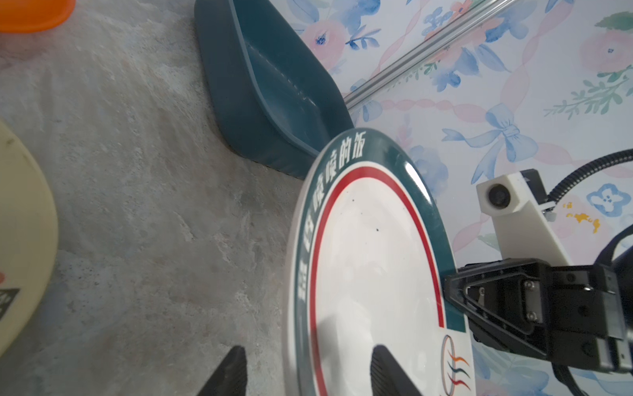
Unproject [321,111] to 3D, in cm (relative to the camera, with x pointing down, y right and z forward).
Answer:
(-18.4, 0.9, 61.4)

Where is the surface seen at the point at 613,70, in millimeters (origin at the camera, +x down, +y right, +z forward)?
(-252, 627, 582)

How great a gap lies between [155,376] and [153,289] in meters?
0.05

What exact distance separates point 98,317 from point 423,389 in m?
0.18

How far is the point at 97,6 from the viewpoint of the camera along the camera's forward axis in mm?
225

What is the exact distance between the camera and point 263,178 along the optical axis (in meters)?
0.33

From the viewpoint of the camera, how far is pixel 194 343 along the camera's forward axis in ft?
0.58

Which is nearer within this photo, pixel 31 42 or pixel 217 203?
pixel 31 42

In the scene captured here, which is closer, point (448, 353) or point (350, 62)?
point (448, 353)

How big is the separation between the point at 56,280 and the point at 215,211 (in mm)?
121

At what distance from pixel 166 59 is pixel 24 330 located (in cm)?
24.3

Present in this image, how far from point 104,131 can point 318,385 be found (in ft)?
0.68

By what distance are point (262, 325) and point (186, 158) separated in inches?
6.22

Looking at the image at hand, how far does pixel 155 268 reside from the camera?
0.18m

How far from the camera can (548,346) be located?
0.611 feet

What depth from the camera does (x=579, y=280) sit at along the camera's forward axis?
191 millimetres

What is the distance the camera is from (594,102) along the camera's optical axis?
0.59 meters

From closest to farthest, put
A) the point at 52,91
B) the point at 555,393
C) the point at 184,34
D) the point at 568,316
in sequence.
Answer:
the point at 52,91 < the point at 568,316 < the point at 184,34 < the point at 555,393

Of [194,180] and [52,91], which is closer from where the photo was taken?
[52,91]

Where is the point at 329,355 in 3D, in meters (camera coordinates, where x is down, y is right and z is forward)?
(0.056, 0.005, 0.100)

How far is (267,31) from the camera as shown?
43.1 cm

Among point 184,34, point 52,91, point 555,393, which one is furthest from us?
point 555,393

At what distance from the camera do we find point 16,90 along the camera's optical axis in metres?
0.15
